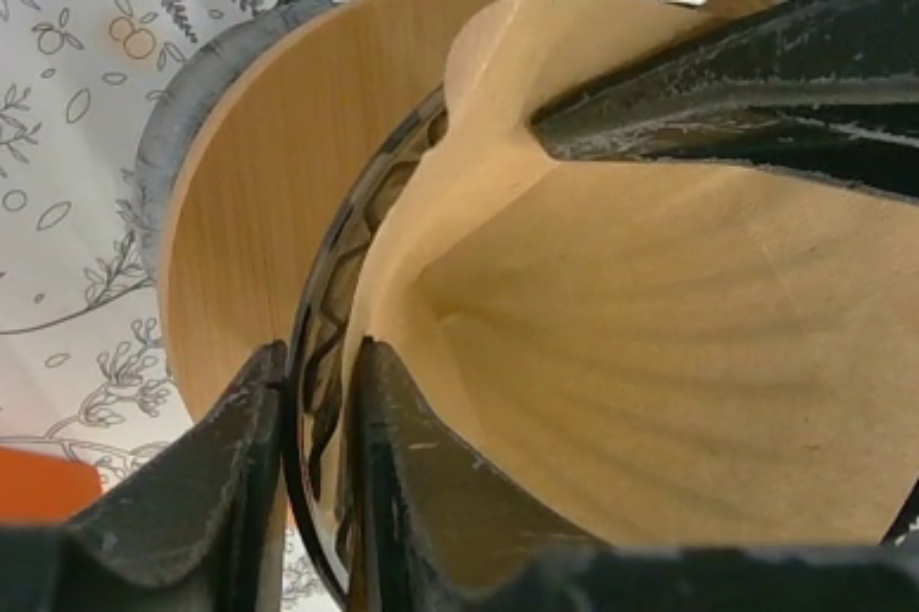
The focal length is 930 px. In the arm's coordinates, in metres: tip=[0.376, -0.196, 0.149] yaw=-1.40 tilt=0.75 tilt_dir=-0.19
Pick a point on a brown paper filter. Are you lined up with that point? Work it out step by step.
Brown paper filter: at (696, 354)
Going straight down, the gripper lands at: (272, 319)
Offset right in the picture: about 0.072 m
Offset up in the picture: about -0.005 m
Picture right, in the arm's axes = (cos(yaw), sin(yaw)) = (cos(-1.40), sin(-1.40)) = (0.170, -0.985)
Picture up, in the arm's axes = (-sin(yaw), cos(yaw)) = (0.985, 0.170)
Move = offset right * picture right + offset up * picture up = 0.072 * (0.170, -0.985) + (-0.005) * (0.985, 0.170) = (0.007, -0.072) m
Goal = tip + move = (0.376, -0.196) + (0.007, -0.072) = (0.383, -0.268) m
Length of the move = sqrt(0.007^2 + (-0.072)^2) = 0.072 m
Lined up (within 0.02 m)? 0.072 >= 0.02, so no
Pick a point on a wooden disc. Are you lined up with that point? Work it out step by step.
Wooden disc: at (286, 141)
Going straight down, the gripper lands at: (272, 319)
Offset right in the picture: about 0.003 m
Offset up in the picture: about 0.034 m
Picture right, in the arm's axes = (cos(yaw), sin(yaw)) = (cos(-1.40), sin(-1.40)) = (0.170, -0.985)
Picture up, in the arm's axes = (-sin(yaw), cos(yaw)) = (0.985, 0.170)
Move = offset right * picture right + offset up * picture up = 0.003 * (0.170, -0.985) + 0.034 * (0.985, 0.170) = (0.034, 0.003) m
Goal = tip + move = (0.376, -0.196) + (0.034, 0.003) = (0.410, -0.193) m
Length of the move = sqrt(0.034^2 + 0.003^2) = 0.034 m
Lined up (within 0.02 m)? 0.034 >= 0.02, so no
